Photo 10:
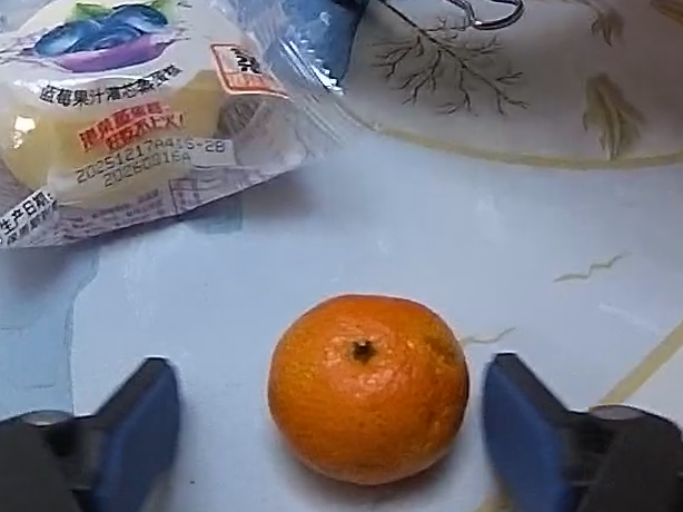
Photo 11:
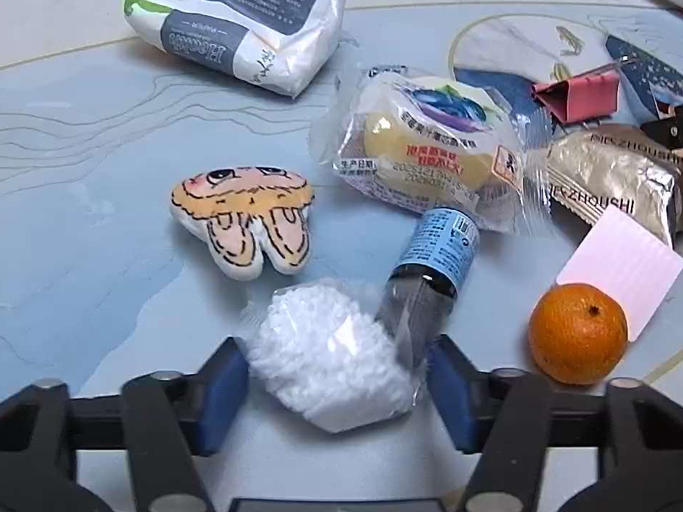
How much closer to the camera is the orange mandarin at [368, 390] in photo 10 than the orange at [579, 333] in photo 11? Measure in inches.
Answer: 1.0 in
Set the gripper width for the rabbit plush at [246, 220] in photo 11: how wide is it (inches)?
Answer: approx. 1.8 in
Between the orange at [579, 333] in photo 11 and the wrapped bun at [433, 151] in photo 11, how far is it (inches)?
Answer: approx. 3.4 in
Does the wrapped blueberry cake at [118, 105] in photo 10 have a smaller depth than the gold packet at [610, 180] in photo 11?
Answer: yes
